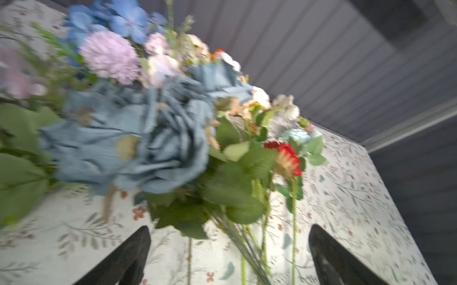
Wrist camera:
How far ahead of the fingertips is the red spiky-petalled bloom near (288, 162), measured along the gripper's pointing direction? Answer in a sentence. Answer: Depth-wise, along the approach, the red spiky-petalled bloom near (288, 162) lies in front of the fingers by 8.3 inches.
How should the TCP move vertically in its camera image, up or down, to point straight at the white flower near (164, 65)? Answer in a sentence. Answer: In the gripper's camera frame, the direction toward the white flower near (164, 65) is up.
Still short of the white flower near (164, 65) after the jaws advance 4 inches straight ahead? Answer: yep
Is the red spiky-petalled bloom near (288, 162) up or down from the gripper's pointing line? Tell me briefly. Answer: Move down.
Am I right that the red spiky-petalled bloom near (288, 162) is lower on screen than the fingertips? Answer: Nope.
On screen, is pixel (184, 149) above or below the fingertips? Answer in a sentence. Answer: Pixel (184, 149) appears above the fingertips in the frame.
